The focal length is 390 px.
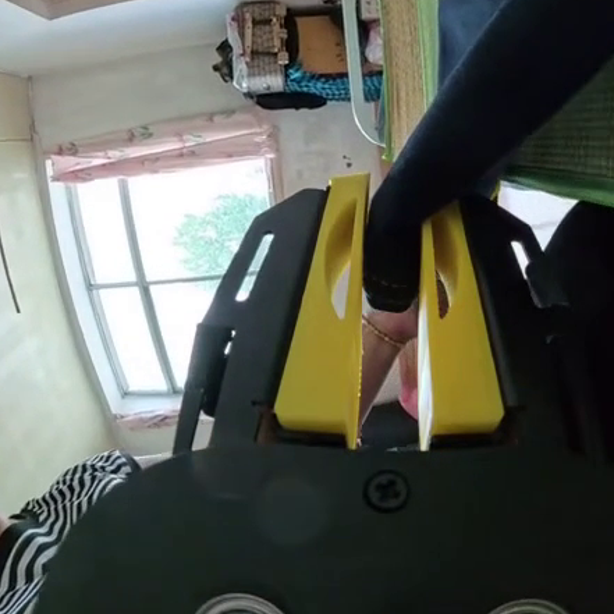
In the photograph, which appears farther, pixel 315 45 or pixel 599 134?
pixel 315 45

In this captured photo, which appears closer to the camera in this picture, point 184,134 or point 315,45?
point 315,45

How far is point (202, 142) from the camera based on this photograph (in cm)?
456.3

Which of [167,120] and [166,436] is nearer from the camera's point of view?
[167,120]

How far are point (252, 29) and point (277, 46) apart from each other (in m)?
0.290

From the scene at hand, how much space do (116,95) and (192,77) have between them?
1.103m

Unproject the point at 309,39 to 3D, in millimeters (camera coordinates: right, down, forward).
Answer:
(-72, -2508, 3160)

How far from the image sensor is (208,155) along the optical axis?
4.627m

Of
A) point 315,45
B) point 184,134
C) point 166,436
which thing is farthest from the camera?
point 166,436

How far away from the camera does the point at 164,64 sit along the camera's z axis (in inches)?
161.46

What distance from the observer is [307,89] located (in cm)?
363.2

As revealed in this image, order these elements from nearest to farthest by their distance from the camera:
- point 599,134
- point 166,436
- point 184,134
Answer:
point 599,134 → point 184,134 → point 166,436

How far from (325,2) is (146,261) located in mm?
4305

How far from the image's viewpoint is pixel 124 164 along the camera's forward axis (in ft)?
15.724

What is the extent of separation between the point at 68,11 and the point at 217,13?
149.1cm

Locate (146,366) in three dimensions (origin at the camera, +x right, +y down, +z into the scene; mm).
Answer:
(-2728, 1107, 6642)

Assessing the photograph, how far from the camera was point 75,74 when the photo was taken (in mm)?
4182

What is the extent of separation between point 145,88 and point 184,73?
0.567m

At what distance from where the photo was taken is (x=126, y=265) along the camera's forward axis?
575.9 cm

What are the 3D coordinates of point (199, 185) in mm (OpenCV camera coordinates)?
(-1479, -1534, 5033)

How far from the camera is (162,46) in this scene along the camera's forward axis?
3881 millimetres

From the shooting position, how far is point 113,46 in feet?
12.023

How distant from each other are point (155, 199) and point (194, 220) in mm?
629
